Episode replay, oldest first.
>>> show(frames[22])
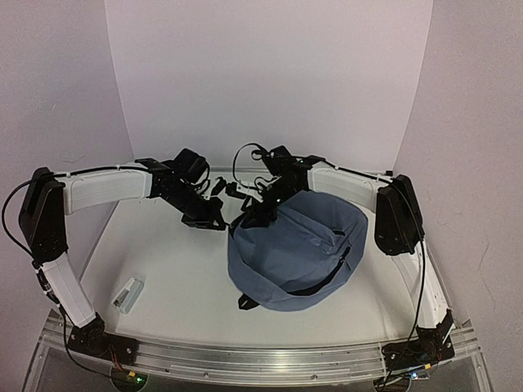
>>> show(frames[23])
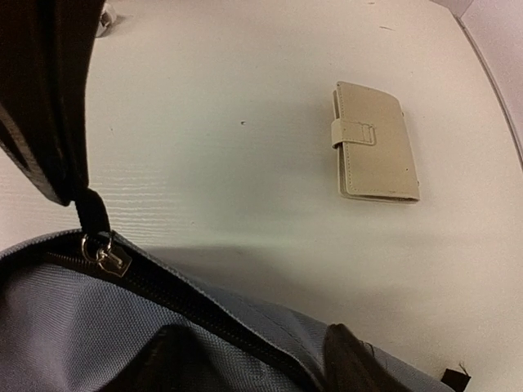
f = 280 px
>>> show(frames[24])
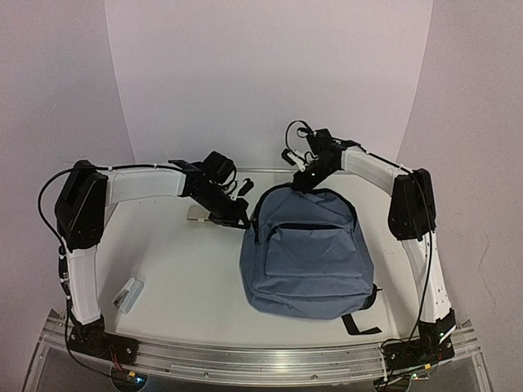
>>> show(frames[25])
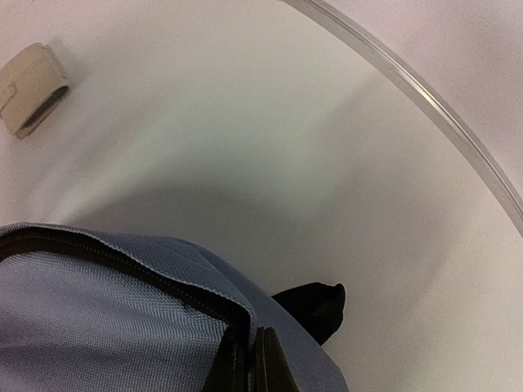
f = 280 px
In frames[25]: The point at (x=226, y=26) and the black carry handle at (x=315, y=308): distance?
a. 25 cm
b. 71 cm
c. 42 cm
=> a.
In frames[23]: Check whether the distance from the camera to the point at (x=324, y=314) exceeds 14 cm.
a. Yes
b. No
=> a.
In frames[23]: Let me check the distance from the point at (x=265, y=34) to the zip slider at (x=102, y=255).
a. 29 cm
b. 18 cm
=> a.
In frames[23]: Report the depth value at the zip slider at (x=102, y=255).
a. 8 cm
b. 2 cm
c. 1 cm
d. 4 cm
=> a.
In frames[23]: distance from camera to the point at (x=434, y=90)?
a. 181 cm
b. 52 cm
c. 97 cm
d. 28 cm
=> d.
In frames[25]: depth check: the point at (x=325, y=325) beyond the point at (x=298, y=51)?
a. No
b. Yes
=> a.
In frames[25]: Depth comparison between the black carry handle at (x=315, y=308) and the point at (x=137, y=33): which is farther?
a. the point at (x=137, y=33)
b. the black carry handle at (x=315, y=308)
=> a.
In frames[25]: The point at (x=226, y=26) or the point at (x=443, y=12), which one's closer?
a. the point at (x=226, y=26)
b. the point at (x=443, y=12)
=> b.
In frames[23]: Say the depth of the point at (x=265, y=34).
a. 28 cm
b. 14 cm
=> a.
